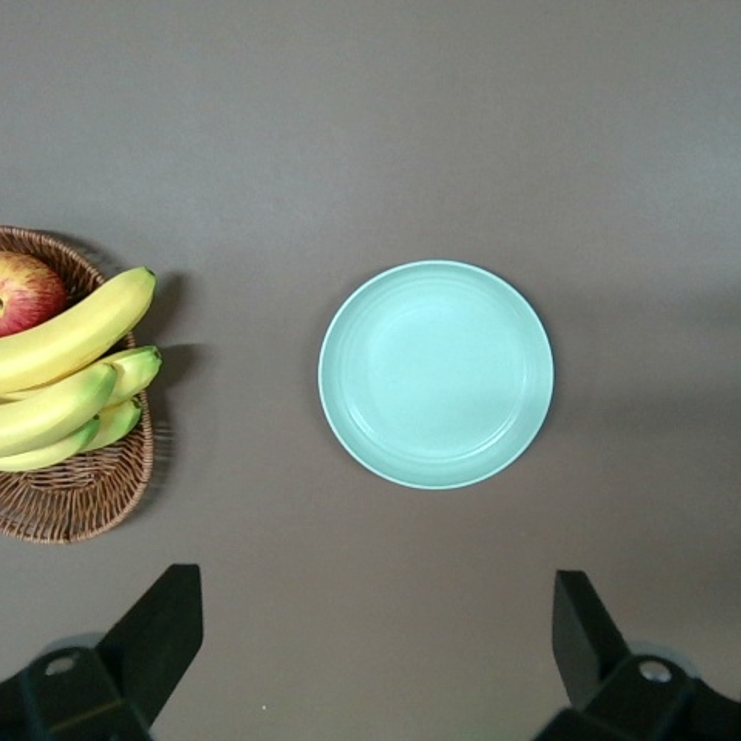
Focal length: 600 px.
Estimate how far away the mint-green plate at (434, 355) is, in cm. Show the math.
Actual span ≈ 20.0 cm
Edges: (318, 375), (553, 375)
Span in pixels = 553 - 318 = 235 px
Distance from the camera = focal length × actual span / span in pixels = 600 × 20.0 / 235 = 51.1 cm
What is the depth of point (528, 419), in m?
0.521
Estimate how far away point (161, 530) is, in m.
0.572
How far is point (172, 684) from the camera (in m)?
0.131
